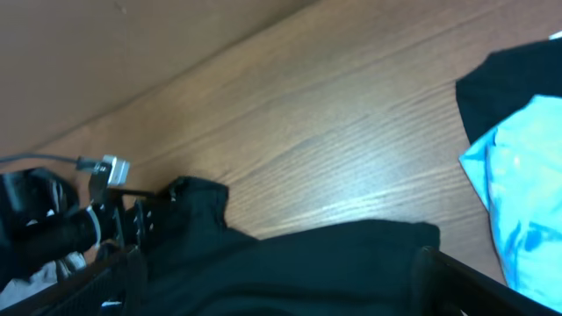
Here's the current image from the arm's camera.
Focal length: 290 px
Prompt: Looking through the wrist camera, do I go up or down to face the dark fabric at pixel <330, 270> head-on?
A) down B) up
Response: A)

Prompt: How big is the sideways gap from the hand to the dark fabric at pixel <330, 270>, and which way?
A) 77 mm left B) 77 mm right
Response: B)

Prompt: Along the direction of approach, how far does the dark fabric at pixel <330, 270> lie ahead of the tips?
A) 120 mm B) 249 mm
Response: B)

